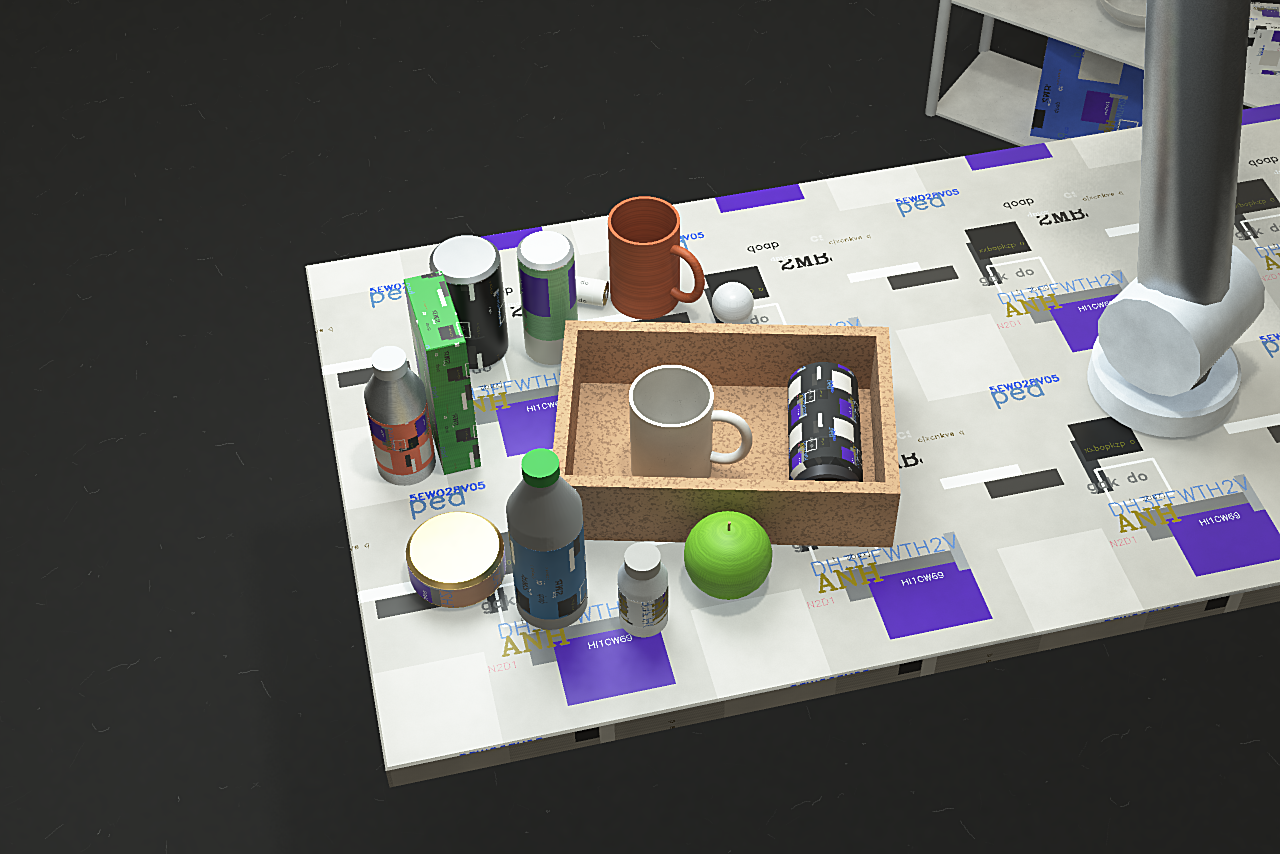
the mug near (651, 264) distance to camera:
1.71 m
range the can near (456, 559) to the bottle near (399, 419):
0.14 m
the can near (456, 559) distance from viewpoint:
1.53 m
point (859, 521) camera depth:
1.55 m
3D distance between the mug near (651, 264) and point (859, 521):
0.34 m
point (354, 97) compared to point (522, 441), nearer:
Point (522, 441)
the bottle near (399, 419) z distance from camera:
1.56 m
